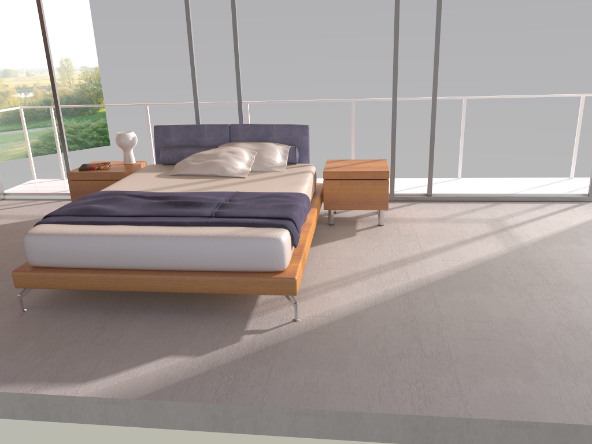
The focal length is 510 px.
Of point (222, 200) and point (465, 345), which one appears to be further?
point (222, 200)

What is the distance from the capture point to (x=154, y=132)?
5.52 meters

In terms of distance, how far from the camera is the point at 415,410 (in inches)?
97.6

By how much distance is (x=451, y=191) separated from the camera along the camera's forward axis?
234 inches

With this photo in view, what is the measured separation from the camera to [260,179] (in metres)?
4.68

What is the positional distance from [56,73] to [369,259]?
72.8 feet

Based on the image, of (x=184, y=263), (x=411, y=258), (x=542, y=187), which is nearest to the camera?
(x=184, y=263)

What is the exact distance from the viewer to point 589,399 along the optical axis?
8.24ft

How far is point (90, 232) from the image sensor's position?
11.3 ft

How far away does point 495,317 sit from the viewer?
10.8 ft

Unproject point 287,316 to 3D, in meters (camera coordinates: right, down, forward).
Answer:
(-0.06, 0.63, 3.40)

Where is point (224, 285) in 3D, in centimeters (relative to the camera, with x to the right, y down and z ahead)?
(-46, 41, 332)

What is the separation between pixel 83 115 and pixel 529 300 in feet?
77.3

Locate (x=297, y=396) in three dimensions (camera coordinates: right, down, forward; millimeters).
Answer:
(7, 890, 2608)

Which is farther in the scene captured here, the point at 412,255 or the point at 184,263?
the point at 412,255

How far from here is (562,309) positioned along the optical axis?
3369mm

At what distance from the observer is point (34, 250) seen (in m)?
3.47

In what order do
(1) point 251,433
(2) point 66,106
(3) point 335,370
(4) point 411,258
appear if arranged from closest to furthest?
(1) point 251,433 → (3) point 335,370 → (4) point 411,258 → (2) point 66,106

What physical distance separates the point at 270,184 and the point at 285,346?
1.78 metres

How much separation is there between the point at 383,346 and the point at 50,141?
76.0 feet

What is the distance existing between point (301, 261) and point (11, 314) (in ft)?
6.73

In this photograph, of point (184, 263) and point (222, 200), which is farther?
point (222, 200)

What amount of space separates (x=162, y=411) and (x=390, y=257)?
7.65 ft
